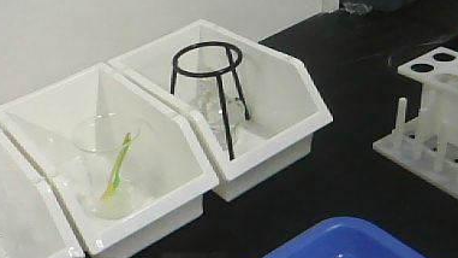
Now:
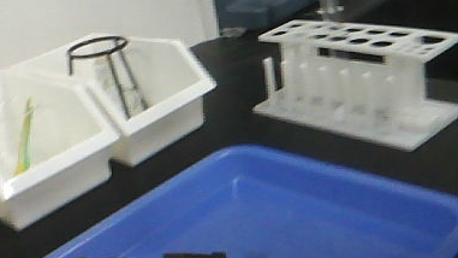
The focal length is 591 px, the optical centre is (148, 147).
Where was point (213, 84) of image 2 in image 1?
[330, 119]
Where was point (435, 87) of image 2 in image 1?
out of view
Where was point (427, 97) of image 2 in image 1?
out of view
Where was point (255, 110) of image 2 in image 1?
[375, 146]
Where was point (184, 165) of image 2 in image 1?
[286, 214]
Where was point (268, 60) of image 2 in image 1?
[403, 100]
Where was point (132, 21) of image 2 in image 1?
out of view
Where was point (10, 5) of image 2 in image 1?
out of view
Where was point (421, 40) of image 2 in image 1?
out of view
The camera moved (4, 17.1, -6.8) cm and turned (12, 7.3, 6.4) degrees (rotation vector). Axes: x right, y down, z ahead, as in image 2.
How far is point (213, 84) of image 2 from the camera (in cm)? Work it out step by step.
Same point in image 1: (330, 119)
Lens distortion: small
Corrected for the turn = (330, 119) rotated by (-12, -7.3, -6.4) degrees = (254, 227)
Shift in y = 227 − 84 = 143 px
Pixels from centre = 227 − 147 = 80 px
Depth = (focal length × move down − pixels from centre × move ahead) ÷ shift = (591 × 17.1 − 80 × (-6.8)) ÷ 143 = (10106.1 − (-544)) ÷ 143 = 10650.1 ÷ 143 = 74.5 cm
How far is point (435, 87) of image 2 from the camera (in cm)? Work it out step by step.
Same point in image 1: out of view, so can't triangulate
Estimated depth ≈ 74.5 cm
